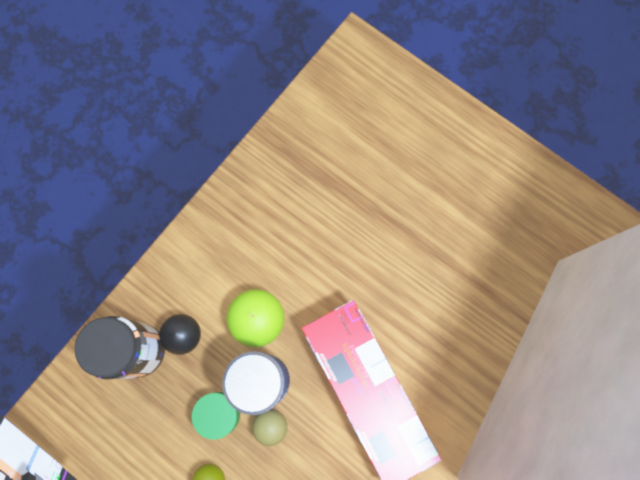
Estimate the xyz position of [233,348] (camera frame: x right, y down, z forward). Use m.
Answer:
(-0.110, 0.138, 0.763)

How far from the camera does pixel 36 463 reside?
1.802 feet

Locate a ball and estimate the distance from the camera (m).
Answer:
(180, 334), 0.718 m

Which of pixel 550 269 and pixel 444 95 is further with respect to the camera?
pixel 444 95

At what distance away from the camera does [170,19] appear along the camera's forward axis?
1615mm

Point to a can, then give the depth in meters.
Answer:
(255, 382), 0.635 meters

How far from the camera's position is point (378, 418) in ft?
2.212

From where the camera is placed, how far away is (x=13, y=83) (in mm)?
1579

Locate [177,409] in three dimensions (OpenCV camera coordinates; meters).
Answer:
(-0.178, 0.212, 0.748)

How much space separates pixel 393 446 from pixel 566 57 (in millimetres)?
1292

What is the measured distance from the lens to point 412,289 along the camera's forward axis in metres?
0.777

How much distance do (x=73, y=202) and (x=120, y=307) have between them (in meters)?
0.840

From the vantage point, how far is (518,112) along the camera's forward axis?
5.090 ft

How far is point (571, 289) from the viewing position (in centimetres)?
67.6

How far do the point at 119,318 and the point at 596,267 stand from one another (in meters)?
0.519

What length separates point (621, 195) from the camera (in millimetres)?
1503

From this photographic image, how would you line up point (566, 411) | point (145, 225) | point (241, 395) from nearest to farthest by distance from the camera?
point (566, 411)
point (241, 395)
point (145, 225)

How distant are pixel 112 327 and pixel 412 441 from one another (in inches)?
13.87

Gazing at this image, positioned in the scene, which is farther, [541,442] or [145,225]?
[145,225]
